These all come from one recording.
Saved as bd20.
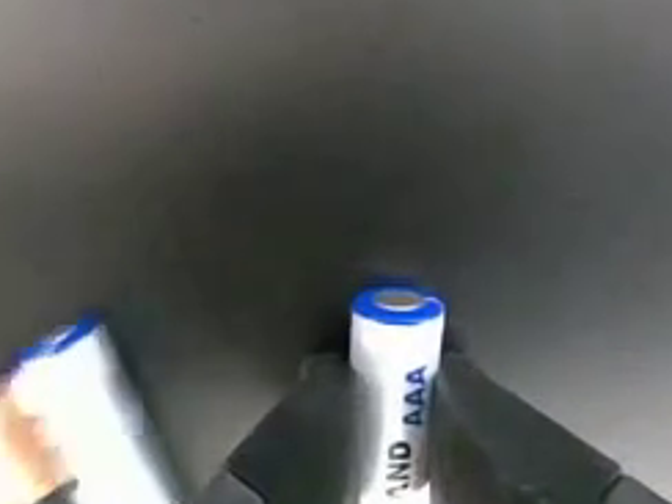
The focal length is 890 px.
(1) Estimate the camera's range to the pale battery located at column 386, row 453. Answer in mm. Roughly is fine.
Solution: 101
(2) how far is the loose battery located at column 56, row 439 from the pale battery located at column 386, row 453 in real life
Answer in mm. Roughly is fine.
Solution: 39
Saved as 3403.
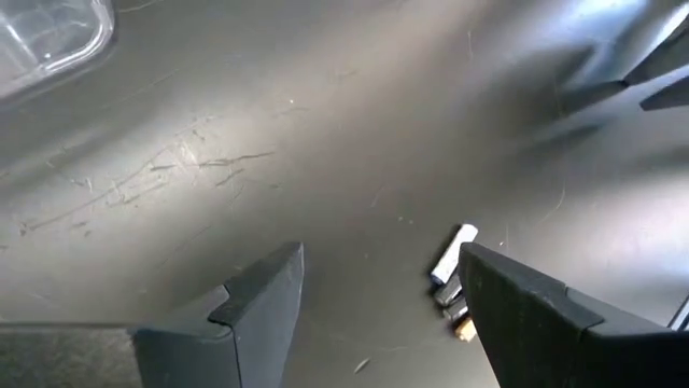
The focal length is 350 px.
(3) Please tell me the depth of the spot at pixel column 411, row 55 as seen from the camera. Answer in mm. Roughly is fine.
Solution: 232
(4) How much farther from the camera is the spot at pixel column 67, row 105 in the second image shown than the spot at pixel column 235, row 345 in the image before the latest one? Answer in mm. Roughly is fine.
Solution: 52
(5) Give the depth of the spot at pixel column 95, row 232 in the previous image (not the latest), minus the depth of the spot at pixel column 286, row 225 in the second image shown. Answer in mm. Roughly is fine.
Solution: -83
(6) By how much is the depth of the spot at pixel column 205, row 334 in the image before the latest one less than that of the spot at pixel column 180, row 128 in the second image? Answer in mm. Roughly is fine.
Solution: 68
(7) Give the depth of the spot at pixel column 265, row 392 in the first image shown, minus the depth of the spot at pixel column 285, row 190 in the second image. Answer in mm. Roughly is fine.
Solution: -78
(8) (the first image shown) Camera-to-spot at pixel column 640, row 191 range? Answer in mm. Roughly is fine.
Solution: 104
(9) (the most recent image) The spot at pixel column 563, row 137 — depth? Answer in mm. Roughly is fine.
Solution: 271
